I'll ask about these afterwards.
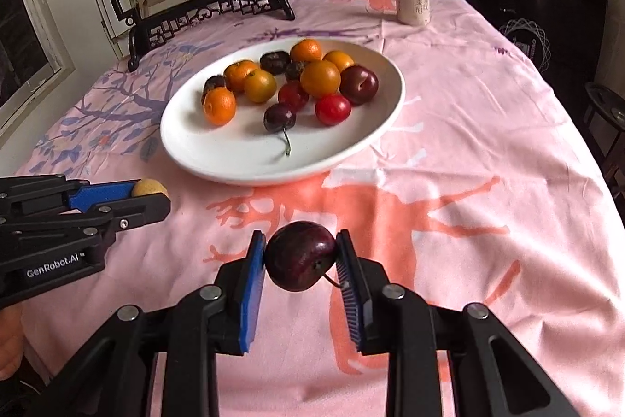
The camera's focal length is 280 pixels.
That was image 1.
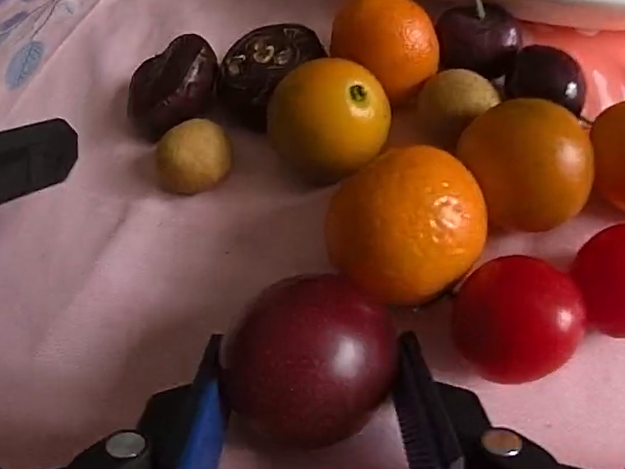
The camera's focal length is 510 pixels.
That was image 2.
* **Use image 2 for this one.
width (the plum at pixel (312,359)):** 3.4 centimetres.
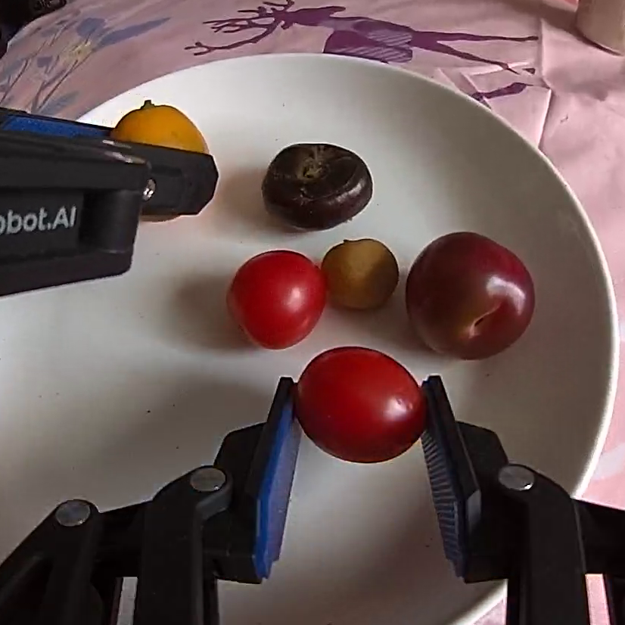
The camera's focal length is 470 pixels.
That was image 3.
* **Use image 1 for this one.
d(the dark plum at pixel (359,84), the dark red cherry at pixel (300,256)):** 19.7 centimetres.
